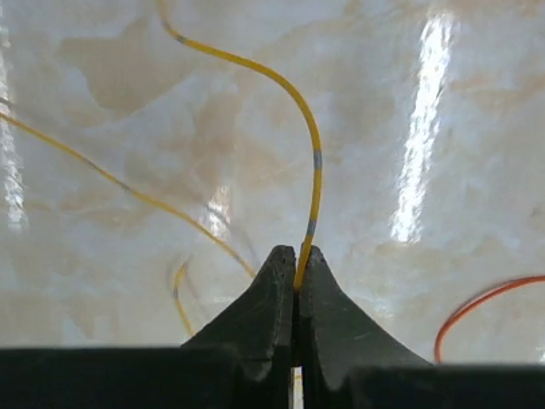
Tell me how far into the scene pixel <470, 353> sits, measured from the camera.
23.9 centimeters.
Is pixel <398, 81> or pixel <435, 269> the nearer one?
Pixel <398, 81>.
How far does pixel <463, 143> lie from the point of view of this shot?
19.7 centimeters.
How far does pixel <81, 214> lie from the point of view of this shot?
19.6 centimeters.
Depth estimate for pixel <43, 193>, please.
19.1 centimeters.
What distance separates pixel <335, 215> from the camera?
20.5 centimeters.
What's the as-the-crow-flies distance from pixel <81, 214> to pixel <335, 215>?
9.5 centimeters.
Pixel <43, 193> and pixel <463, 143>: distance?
15.6 centimeters.
